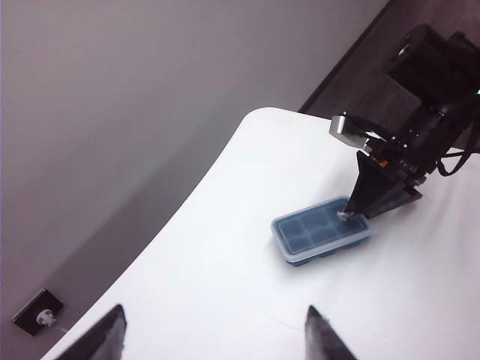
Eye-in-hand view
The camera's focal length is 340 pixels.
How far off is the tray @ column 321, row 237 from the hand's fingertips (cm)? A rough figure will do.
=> 35 cm.
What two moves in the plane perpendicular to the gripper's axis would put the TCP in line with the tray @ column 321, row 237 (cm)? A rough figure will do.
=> Right 10 cm, down 19 cm.
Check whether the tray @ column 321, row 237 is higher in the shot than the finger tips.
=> Yes.
